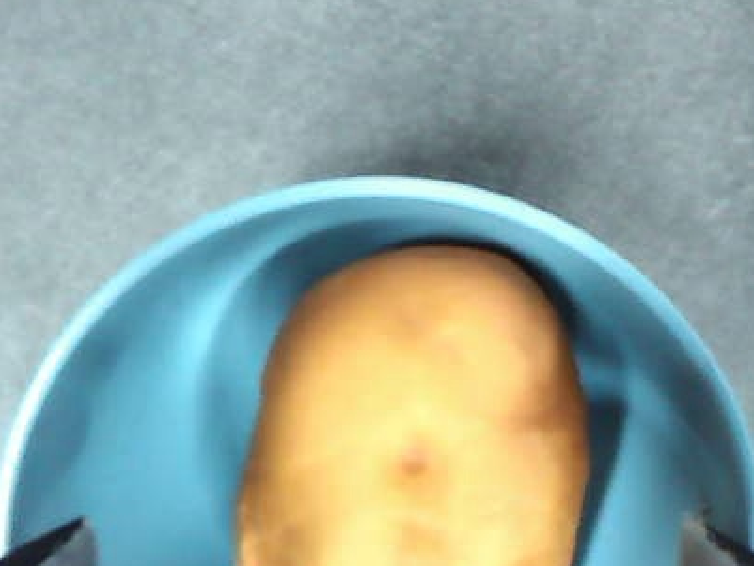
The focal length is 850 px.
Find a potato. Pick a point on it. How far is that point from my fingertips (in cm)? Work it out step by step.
Where the fingertips would meet: at (401, 540), depth ≈ 13.4 cm
Potato: at (410, 493), depth ≈ 12.7 cm
Ahead = object depth - fingertip depth = 12.7 - 13.4 = -0.7 cm
Right of the fingertips ≈ 0.1 cm
Down from the fingertips ≈ -0.8 cm
Straight-line distance = sqrt(ahead^2 + right^2 + down^2) = sqrt((-0.7)^2 + 0.1^2 + (-0.8)^2) = 1.1 cm
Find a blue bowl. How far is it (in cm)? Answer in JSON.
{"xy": [141, 399], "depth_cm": 15.4}
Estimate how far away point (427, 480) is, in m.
0.127
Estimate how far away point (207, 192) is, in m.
0.182
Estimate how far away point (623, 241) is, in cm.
18.3
